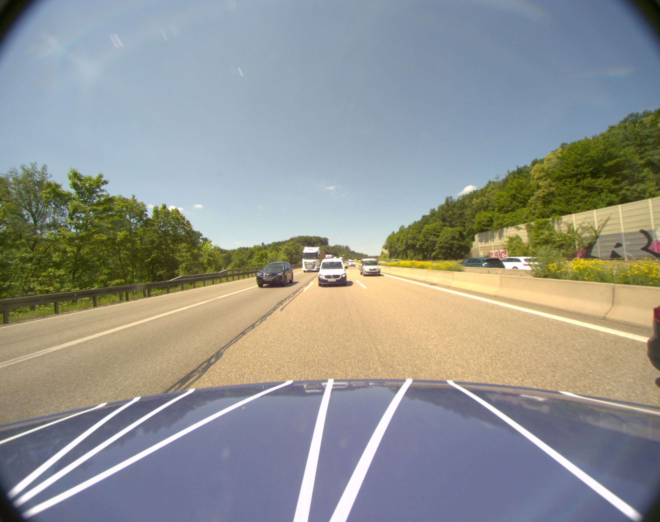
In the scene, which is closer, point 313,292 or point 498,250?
point 313,292

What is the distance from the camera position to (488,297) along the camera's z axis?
9164 millimetres

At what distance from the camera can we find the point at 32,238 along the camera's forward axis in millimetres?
13931

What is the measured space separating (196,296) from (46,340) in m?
7.29

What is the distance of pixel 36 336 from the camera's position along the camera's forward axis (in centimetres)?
603

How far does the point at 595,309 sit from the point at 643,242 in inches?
1123

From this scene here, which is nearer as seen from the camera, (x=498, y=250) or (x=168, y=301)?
(x=168, y=301)

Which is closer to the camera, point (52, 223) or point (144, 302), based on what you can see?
point (144, 302)

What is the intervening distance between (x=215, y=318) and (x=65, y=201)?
15734 mm

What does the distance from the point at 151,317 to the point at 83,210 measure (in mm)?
12352

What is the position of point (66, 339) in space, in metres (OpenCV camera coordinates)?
(-6.50, 1.85, 5.68)

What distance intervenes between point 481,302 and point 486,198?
76627 millimetres

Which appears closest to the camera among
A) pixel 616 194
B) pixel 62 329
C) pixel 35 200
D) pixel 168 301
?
pixel 62 329

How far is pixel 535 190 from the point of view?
36.3 m

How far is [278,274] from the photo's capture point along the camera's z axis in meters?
14.9

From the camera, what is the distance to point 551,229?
27.8 m

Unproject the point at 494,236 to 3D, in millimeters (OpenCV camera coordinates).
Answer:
(27244, -4513, 38739)

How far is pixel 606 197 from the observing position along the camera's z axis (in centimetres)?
2415

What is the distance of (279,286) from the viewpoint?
56.2 ft

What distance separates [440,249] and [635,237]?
139ft

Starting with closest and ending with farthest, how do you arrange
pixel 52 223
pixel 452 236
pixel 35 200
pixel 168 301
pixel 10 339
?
pixel 10 339
pixel 168 301
pixel 35 200
pixel 52 223
pixel 452 236

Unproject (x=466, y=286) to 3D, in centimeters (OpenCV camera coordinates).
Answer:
(639, 108, 1096)

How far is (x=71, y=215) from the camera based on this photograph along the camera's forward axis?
14208mm
